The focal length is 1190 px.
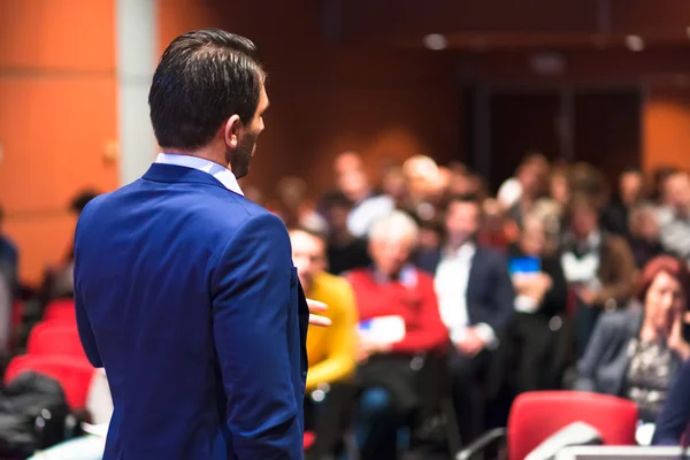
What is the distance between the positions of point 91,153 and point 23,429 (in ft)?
16.1

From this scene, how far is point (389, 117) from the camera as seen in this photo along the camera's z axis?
14.9m

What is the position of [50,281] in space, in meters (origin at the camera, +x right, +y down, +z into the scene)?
(-1.85, 0.32, 7.46)

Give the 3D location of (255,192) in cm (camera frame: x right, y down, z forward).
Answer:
(-69, -29, 922)

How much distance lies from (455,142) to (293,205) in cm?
807

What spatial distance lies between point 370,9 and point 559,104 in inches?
218

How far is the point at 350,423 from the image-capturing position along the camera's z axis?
5.96m

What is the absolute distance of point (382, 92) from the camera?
1467cm

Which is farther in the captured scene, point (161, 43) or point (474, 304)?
point (161, 43)

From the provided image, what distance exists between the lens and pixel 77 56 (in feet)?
29.0

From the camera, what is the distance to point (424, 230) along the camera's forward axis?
335 inches

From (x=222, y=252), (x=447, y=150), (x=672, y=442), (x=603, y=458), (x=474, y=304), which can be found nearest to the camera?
(x=222, y=252)

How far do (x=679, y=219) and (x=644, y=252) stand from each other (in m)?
1.40

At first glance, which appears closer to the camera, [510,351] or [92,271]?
[92,271]

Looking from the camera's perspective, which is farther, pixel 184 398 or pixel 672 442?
pixel 672 442

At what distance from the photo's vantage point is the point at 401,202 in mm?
9695

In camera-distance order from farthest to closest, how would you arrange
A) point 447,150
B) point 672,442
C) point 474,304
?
point 447,150, point 474,304, point 672,442

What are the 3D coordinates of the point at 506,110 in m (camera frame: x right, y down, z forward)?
(2.36, -1.74, 17.38)

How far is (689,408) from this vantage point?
382 centimetres

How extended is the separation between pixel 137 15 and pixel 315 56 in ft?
13.0

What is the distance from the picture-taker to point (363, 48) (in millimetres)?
14008

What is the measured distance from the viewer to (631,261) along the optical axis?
7.96m

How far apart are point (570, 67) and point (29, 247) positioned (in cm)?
1029
